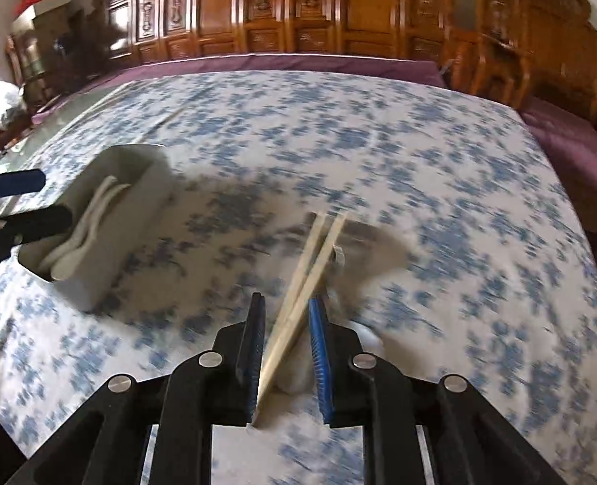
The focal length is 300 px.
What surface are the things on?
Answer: They are on a table covered with a white cloth with a blue floral pattern.
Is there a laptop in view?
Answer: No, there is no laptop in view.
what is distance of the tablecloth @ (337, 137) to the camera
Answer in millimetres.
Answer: 401 millimetres
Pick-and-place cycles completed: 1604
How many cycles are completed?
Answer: 1604 pick-and-place cycles are completed.
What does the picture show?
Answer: A black gripper reaches toward a pair of light-coloured chopsticks lying by a clear, shiny object on a table, with a grey box holding white utensils to the left.
